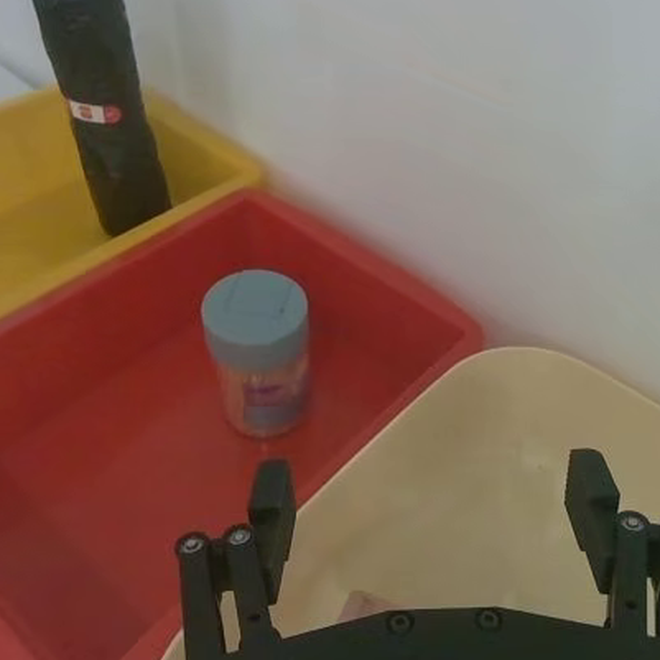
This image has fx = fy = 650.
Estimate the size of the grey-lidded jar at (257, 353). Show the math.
Actual span: about 8.7 cm
Edge pixels: (252, 270), (262, 436)
Apparent span = sqrt((262 - 252)^2 + (436 - 270)^2) = 166 px
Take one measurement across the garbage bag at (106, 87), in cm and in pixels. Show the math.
Actual span: about 4.1 cm
Edge pixels: (67, 99), (138, 78)
Apparent span = sqrt((138 - 67)^2 + (99 - 78)^2) = 74 px
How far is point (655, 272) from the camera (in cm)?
27.5
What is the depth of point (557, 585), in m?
0.309
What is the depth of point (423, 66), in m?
0.295
